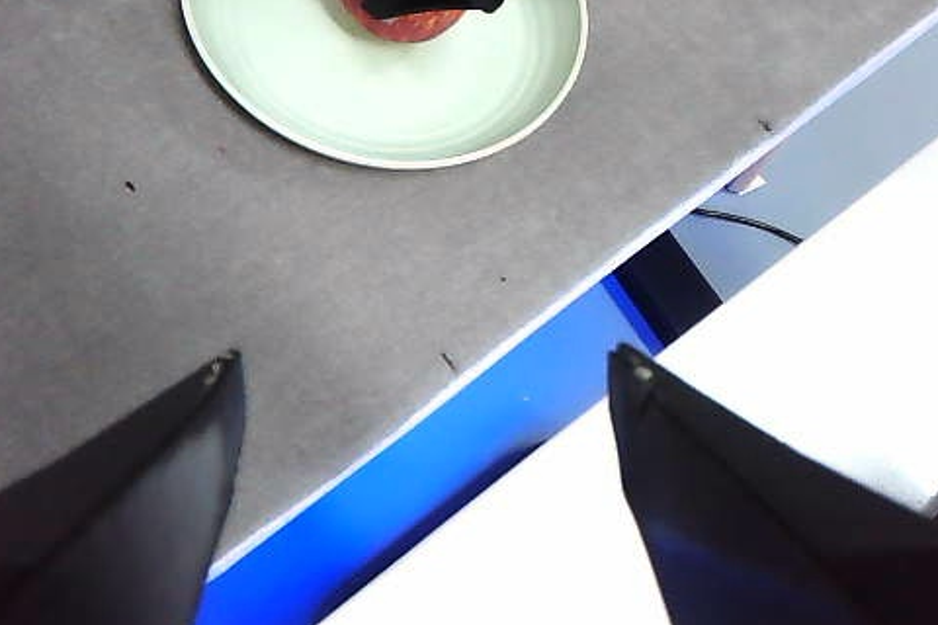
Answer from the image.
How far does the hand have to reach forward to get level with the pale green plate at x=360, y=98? Along the gripper's pointing direction, the pale green plate at x=360, y=98 lies ahead of the fingertips by 30.4 centimeters.
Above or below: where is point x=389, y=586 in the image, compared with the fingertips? Point x=389, y=586 appears below the fingertips in the image.
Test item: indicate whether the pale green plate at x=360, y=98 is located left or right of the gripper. The side of the gripper that the pale green plate at x=360, y=98 is on is the left.
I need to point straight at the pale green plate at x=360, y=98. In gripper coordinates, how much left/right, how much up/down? Aligning the claw with the pale green plate at x=360, y=98 in gripper coordinates takes 3.3 centimeters to the left and 3.3 centimeters down.
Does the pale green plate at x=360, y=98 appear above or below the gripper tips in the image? In the image, the pale green plate at x=360, y=98 is above the gripper tips.
